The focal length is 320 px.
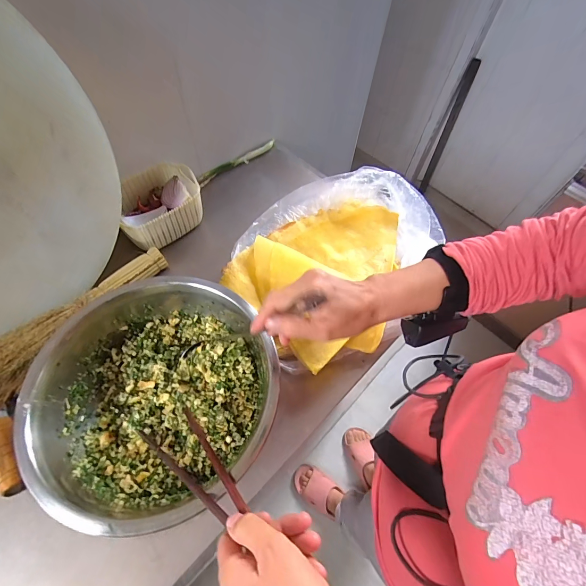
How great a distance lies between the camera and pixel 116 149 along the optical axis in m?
0.614

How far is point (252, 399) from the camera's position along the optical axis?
42.4 cm

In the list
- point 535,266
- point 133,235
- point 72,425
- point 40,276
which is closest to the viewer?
point 535,266

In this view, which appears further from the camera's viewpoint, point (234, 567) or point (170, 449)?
point (170, 449)

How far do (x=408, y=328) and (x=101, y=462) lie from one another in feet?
1.276

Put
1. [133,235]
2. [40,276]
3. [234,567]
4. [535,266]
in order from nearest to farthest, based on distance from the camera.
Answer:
[234,567]
[535,266]
[40,276]
[133,235]

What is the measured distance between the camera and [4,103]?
0.335m

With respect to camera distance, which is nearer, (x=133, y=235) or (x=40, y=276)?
(x=40, y=276)

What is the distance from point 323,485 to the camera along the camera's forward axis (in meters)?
1.018

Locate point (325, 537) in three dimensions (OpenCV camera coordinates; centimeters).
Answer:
(9.9, 75.5, 97.8)

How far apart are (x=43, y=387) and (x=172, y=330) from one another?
159 mm

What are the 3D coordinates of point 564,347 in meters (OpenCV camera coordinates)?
(0.181, 0.036, 0.211)

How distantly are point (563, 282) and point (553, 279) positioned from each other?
0.038 ft

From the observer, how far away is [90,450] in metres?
0.381

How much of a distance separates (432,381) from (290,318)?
24.0 cm

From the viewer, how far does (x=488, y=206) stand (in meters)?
1.486

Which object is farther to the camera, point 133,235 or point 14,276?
point 133,235

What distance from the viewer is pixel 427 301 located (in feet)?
1.038

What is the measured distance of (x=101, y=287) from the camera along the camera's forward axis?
0.489 meters

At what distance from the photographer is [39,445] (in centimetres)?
32.0

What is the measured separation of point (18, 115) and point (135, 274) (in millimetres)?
238

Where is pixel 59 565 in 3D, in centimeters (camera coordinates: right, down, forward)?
(-26.3, 30.7, 35.7)

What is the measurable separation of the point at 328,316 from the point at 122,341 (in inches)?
12.57
